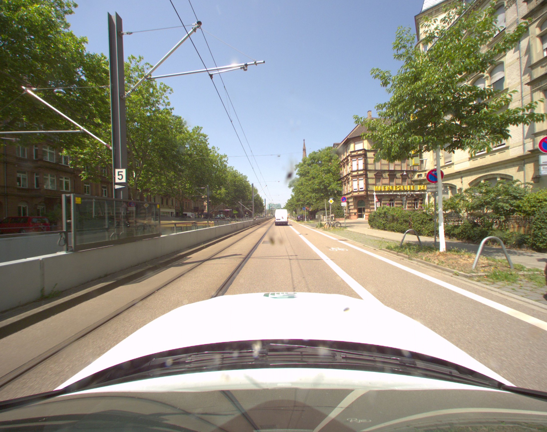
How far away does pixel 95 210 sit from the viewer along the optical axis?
29.2 m

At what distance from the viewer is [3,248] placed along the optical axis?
901cm

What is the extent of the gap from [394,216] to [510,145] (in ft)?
24.8

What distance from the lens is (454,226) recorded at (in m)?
10.1

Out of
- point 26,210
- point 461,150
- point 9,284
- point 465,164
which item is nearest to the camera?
point 9,284

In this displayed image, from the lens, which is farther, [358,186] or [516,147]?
[358,186]

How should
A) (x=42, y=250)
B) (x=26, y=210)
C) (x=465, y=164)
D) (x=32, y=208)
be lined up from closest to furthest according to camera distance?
(x=42, y=250), (x=465, y=164), (x=32, y=208), (x=26, y=210)

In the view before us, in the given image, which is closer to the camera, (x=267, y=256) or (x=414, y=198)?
(x=267, y=256)

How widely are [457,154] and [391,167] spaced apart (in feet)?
78.8

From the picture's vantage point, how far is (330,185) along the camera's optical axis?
21.7m

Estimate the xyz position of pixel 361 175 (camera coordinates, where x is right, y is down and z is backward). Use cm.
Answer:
(1520, -704, -3706)

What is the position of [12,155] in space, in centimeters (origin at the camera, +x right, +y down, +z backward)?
(-3204, -705, -2474)

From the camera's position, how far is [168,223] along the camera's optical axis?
805cm

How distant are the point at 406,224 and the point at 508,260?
9.02 meters

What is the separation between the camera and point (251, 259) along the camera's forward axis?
7238 mm

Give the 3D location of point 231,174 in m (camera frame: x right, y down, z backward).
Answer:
(-16.71, -14.39, -74.94)

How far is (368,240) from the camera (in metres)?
11.6

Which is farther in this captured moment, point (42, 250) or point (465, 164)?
point (465, 164)

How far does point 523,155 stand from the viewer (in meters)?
11.7

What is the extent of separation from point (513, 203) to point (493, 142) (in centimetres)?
425

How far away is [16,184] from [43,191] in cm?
232

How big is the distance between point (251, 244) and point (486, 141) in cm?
951

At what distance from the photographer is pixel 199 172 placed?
40.6m
